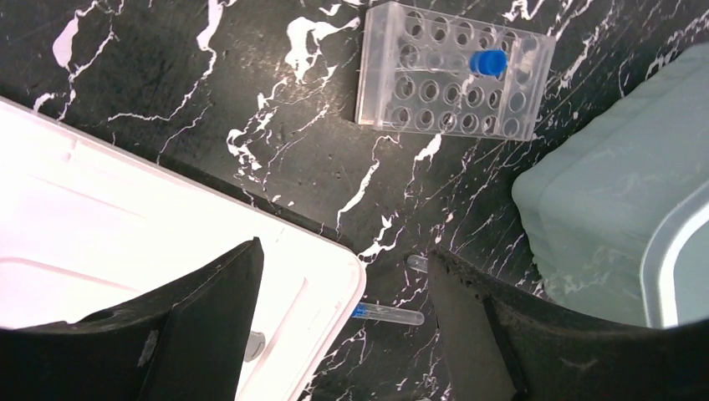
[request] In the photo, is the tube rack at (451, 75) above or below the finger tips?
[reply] The tube rack at (451, 75) appears above the finger tips in the photo.
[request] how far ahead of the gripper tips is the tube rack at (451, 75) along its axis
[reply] Only counting the approach direction, the tube rack at (451, 75) is forward of the fingertip plane by 0.137 metres.
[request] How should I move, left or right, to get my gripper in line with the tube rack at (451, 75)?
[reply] To bring the tool in line with the tube rack at (451, 75), nudge it right.
